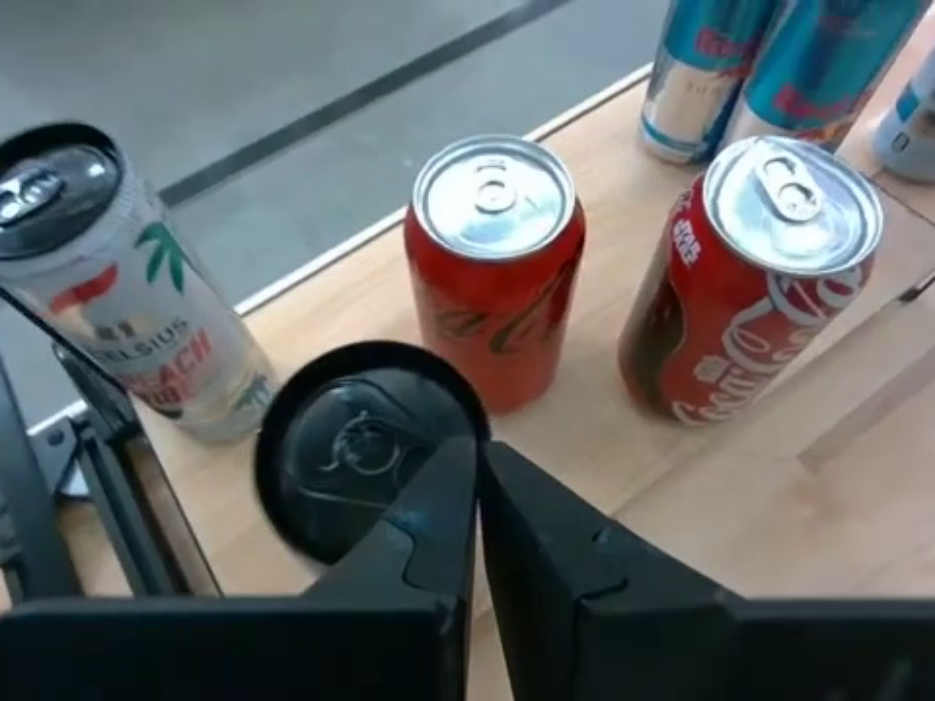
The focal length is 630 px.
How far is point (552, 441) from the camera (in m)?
0.297
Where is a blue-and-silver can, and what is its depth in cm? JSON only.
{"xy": [834, 39], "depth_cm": 24.7}
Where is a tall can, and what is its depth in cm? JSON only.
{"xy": [59, 222], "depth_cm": 18.3}
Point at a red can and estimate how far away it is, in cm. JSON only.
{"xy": [493, 221], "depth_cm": 20.6}
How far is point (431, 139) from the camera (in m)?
1.615
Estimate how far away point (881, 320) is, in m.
0.356
